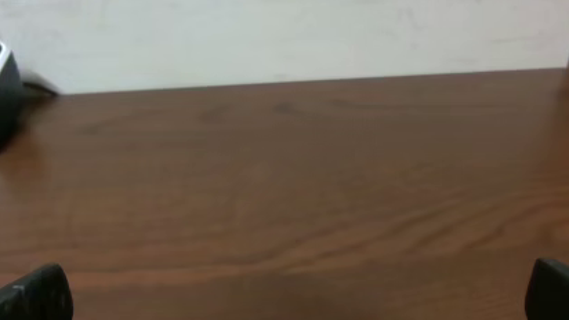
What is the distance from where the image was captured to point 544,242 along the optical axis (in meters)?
0.340

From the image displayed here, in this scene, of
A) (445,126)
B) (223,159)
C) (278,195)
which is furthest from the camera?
(445,126)

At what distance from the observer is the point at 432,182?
16.02 inches

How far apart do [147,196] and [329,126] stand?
0.688 feet

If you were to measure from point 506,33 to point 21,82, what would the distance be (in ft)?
2.017

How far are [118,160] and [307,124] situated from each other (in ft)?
0.659

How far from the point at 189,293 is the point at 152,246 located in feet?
0.187

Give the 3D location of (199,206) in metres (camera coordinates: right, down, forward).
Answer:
(-0.071, 0.038, 0.380)

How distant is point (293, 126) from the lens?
496mm

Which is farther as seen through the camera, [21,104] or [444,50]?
[444,50]

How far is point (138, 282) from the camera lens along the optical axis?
312 mm

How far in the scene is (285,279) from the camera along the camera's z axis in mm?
313

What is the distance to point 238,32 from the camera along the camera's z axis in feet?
1.812

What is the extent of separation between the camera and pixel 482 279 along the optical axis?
0.311 meters

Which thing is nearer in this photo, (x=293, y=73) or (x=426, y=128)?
(x=426, y=128)

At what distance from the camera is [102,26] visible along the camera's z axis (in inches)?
20.83

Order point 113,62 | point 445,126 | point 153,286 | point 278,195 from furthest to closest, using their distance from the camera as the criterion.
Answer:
point 113,62, point 445,126, point 278,195, point 153,286

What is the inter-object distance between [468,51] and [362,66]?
151mm

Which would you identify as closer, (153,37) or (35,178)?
(35,178)

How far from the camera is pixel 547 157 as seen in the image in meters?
0.440

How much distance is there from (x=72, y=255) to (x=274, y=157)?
0.195 meters

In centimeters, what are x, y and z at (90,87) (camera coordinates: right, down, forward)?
(-24.6, -9.2, 56.7)

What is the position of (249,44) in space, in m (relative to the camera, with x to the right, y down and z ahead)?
(-0.044, -0.146, 0.563)
